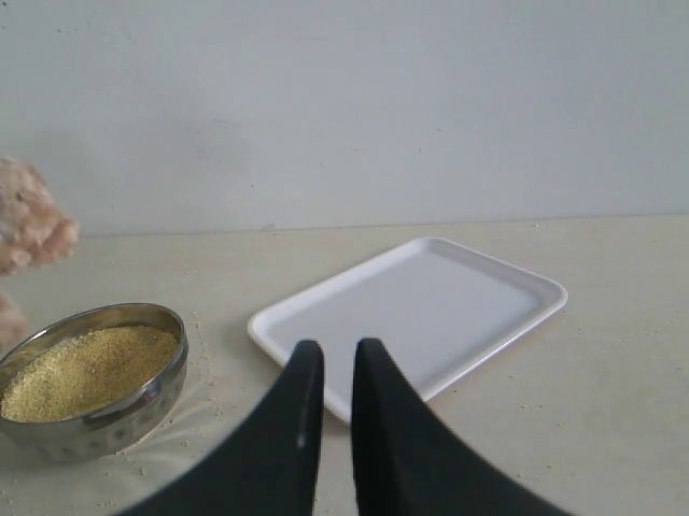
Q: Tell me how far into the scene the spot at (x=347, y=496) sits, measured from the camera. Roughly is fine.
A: Around 34 centimeters
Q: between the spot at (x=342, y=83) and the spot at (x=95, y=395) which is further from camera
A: The spot at (x=342, y=83)
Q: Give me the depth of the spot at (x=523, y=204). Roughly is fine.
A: Around 66 centimeters
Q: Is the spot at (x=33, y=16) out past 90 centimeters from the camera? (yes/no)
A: No
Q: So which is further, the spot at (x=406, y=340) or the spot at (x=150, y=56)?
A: The spot at (x=150, y=56)
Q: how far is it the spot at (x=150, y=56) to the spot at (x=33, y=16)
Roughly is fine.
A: Around 15 centimeters
